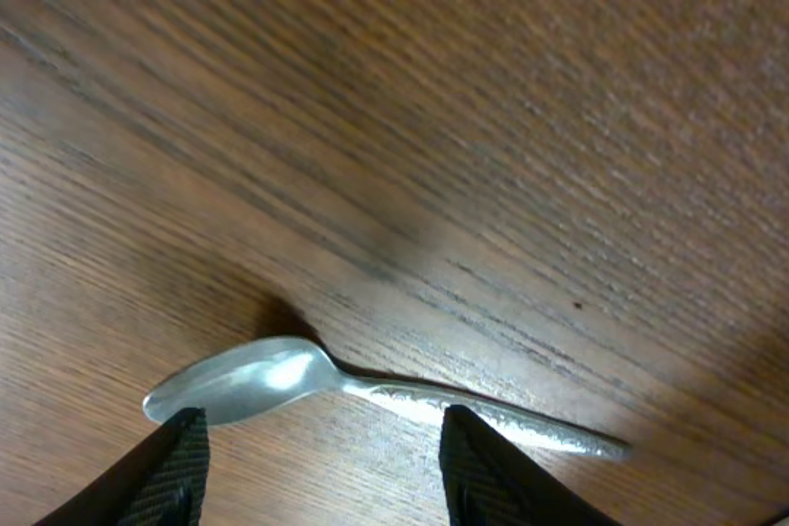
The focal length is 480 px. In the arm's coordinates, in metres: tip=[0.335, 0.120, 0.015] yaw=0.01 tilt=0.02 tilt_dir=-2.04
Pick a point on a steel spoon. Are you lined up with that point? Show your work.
Steel spoon: pixel (265, 373)
Where the gripper would land: (325, 356)
Gap right in the image ≈ -0.015 m
Gap up in the image ≈ -0.004 m
Image right, in the arm's axes = (cos(yaw), sin(yaw)) = (cos(0.01), sin(0.01)) = (1.000, 0.010)
Image up, in the arm's axes = (-sin(yaw), cos(yaw)) = (-0.010, 1.000)
Move = gap right × image right + gap up × image up = -0.015 × (1.000, 0.010) + (-0.004) × (-0.010, 1.000) = (-0.015, -0.004) m
Target = tip + move = (0.335, 0.120) + (-0.015, -0.004) = (0.320, 0.116) m
Distance to move = √((-0.015)² + (-0.004)²) = 0.016 m
Lined up (within 0.02 m)? 0.016 < 0.02, so yes
